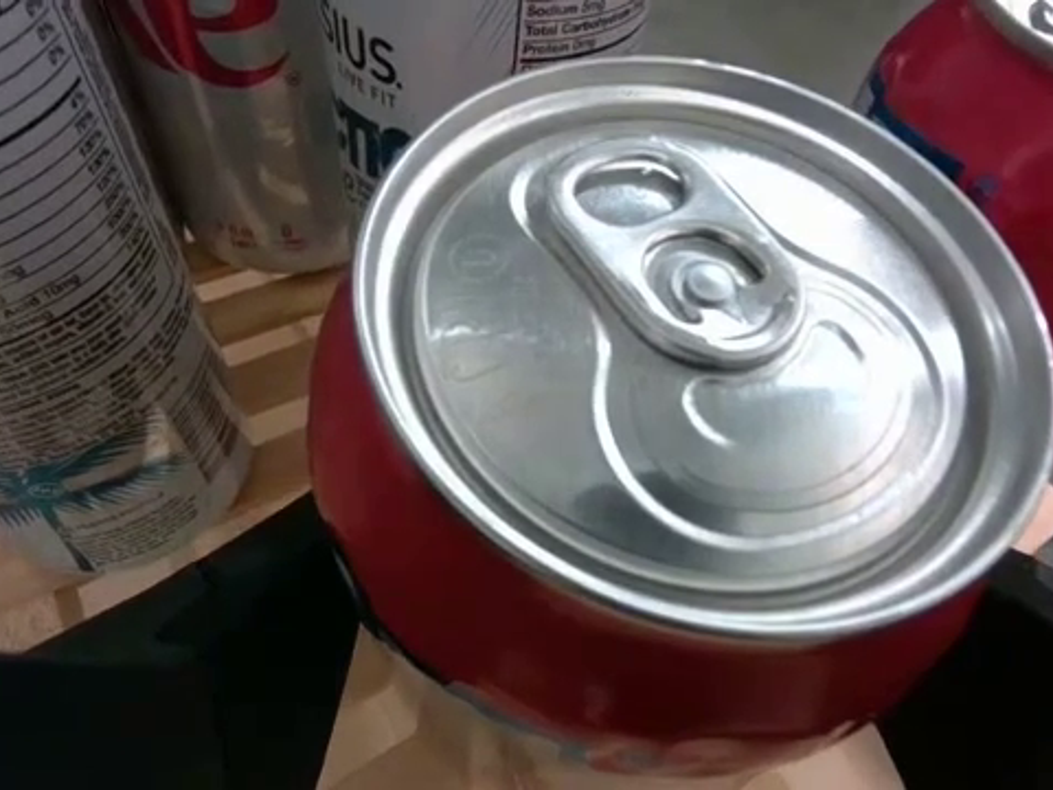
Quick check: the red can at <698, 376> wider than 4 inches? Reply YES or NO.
NO
